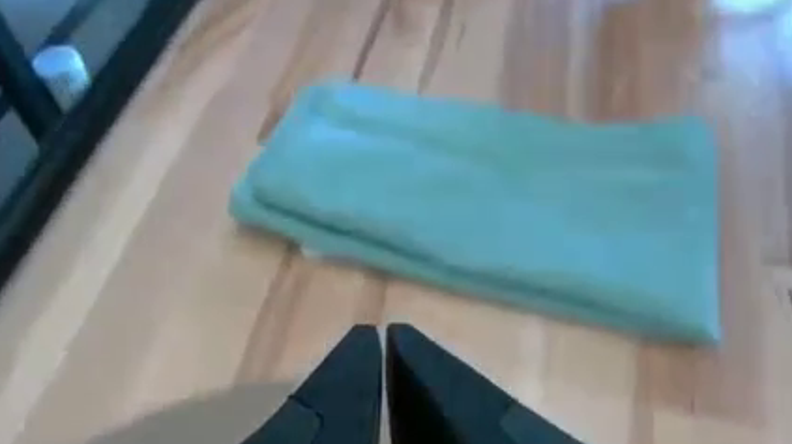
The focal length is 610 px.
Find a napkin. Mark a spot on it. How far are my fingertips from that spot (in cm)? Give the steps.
Where the fingertips would meet: pixel (385, 355), depth: about 11.0 cm
Napkin: pixel (493, 216), depth: about 31.5 cm
Forward = object depth - fingertip depth = 31.5 - 11.0 = 20.5 cm
Right of the fingertips: about 7.5 cm
Down from the fingertips: about -3.6 cm
Total distance = sqrt(forward^2 + right^2 + down^2) = sqrt(20.5^2 + 7.5^2 + (-3.6)^2) = 22.1 cm
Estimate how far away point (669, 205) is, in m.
0.305
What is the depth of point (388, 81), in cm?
39.1
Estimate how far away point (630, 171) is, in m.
0.321
